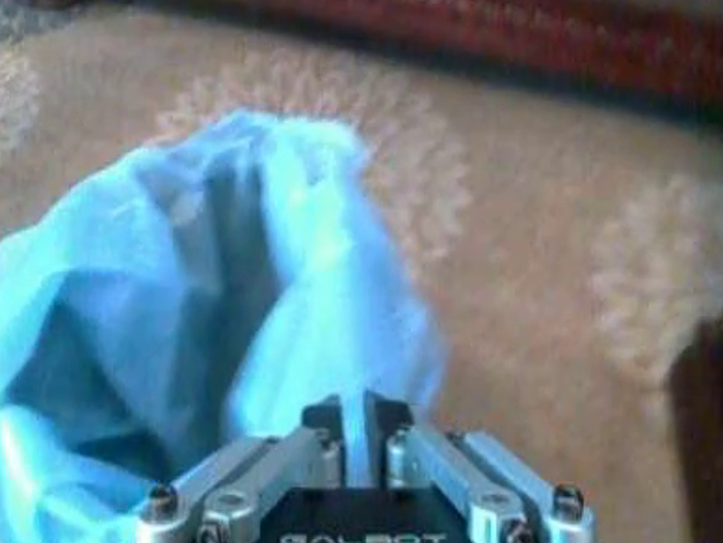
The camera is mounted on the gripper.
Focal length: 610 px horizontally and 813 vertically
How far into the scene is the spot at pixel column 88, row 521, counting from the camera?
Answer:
around 0.230m
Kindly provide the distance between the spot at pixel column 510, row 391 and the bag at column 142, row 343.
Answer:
around 0.418m
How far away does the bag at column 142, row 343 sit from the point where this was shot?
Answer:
around 0.336m
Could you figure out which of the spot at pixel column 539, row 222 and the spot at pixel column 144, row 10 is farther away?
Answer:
the spot at pixel column 144, row 10
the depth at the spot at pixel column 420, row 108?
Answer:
around 0.922m
